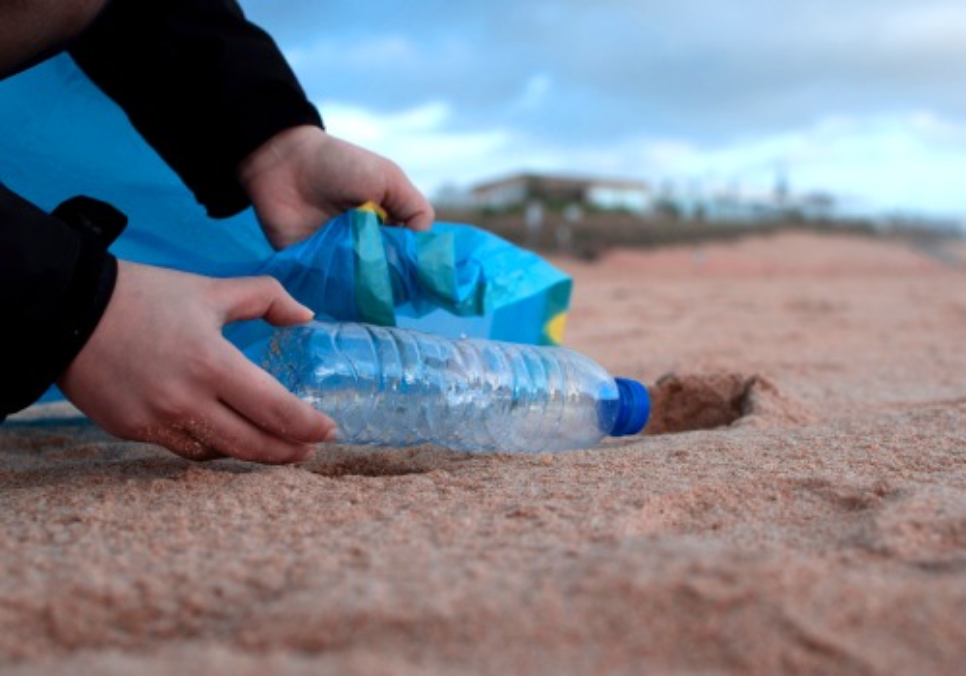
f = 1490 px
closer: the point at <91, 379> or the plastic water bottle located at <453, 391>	point at <91, 379>
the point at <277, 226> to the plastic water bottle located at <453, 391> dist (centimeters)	14
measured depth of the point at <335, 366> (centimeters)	78
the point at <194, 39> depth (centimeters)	80
